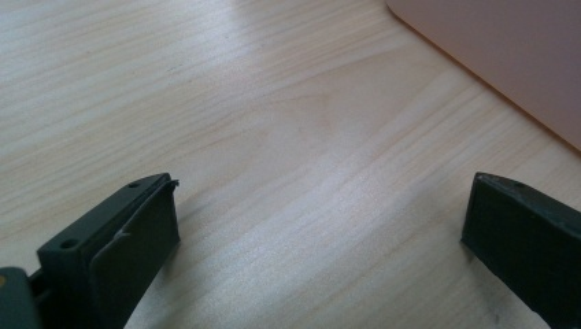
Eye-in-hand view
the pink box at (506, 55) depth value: 111 millimetres
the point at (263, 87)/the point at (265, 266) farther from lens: the point at (263, 87)
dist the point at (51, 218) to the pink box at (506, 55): 173 millimetres
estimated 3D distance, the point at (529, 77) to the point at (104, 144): 161 millimetres
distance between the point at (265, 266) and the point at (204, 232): 23 millimetres
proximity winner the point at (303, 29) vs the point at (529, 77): the point at (529, 77)
